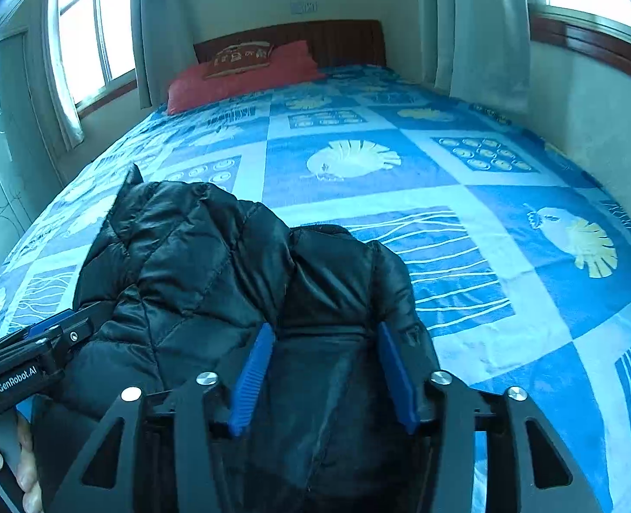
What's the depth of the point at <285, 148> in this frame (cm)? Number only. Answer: 42.9
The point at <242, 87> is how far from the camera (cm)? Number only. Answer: 104.7
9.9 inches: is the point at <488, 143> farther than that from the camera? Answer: yep
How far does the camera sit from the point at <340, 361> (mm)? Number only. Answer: 114
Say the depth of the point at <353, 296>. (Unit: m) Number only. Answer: 0.124
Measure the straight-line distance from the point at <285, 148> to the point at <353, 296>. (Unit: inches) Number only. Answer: 14.8
